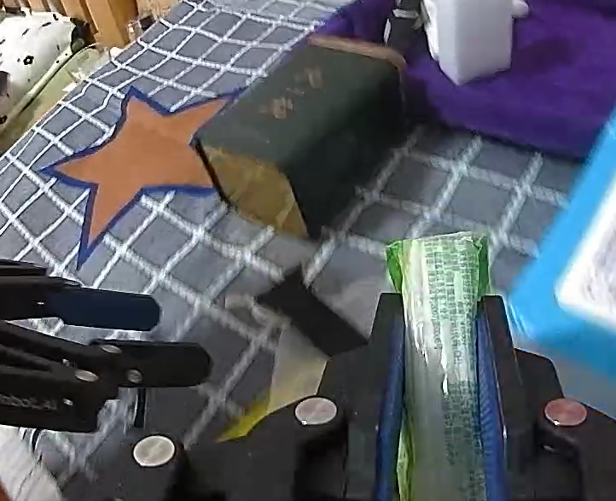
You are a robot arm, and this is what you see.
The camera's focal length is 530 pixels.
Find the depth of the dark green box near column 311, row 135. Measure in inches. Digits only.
11.0
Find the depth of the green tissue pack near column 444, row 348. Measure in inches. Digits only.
4.3
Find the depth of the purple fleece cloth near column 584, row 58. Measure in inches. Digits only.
14.0
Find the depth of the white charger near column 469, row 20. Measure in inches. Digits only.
12.9
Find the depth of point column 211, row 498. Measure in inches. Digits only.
2.9
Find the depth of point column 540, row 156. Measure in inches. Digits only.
12.2
